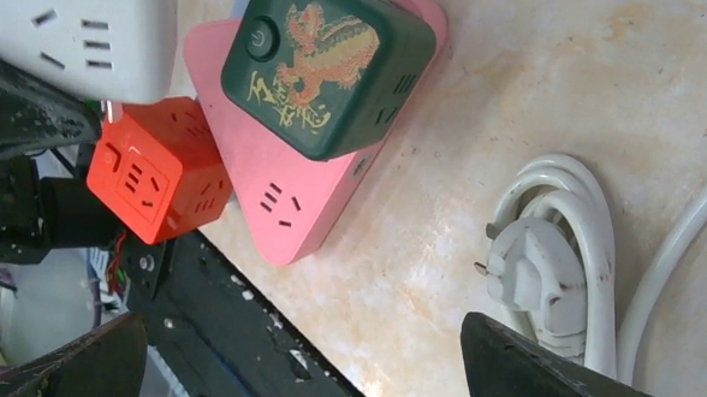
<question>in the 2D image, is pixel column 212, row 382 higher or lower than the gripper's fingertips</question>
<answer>Pixel column 212, row 382 is lower in the 2D image.</answer>
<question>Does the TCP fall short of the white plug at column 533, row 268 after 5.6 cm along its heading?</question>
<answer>no</answer>
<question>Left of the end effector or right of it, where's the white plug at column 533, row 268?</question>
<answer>I'd say right.</answer>
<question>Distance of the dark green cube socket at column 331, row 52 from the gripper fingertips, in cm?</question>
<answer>I estimate 9.1 cm.</answer>
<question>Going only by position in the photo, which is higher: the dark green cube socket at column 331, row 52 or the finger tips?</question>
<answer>The dark green cube socket at column 331, row 52 is higher in the photo.</answer>
